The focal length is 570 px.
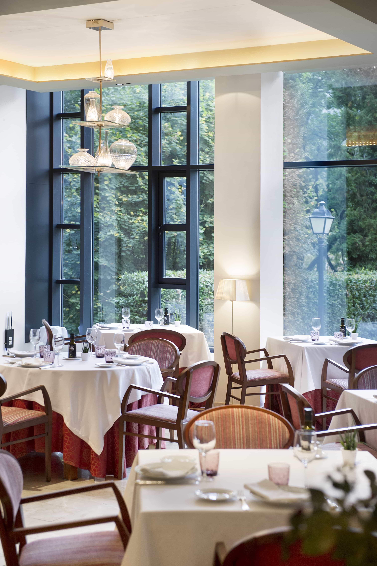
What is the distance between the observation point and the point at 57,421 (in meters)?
4.41

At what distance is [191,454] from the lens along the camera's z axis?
7.76 feet

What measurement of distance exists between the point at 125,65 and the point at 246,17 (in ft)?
6.16

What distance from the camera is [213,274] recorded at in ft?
23.9

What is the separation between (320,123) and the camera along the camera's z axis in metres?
6.86

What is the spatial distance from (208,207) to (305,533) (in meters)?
6.72

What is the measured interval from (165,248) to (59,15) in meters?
3.42

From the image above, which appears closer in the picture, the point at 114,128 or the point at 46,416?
the point at 46,416

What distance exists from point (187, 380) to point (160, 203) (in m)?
4.19

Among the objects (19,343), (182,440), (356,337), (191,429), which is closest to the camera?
(191,429)

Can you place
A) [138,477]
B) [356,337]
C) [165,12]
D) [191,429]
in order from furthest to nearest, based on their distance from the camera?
[356,337] > [165,12] > [191,429] > [138,477]

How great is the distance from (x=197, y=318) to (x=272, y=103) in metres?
2.85

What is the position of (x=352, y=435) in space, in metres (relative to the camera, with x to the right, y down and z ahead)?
(0.63, 0.59, 2.18)

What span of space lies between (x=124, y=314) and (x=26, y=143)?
3100 millimetres

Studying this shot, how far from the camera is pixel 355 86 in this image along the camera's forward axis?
671cm

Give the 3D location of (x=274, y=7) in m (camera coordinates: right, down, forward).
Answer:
(0.61, -1.94, 3.98)

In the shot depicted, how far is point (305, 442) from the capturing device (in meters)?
2.04

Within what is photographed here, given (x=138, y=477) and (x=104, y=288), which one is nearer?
(x=138, y=477)

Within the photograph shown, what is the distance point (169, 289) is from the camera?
25.3 feet

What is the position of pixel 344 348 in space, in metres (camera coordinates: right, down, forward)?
(1.52, 0.65, 5.54)

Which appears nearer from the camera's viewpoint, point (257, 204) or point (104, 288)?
point (257, 204)

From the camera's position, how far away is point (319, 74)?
22.3 feet

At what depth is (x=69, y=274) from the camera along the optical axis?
8453mm
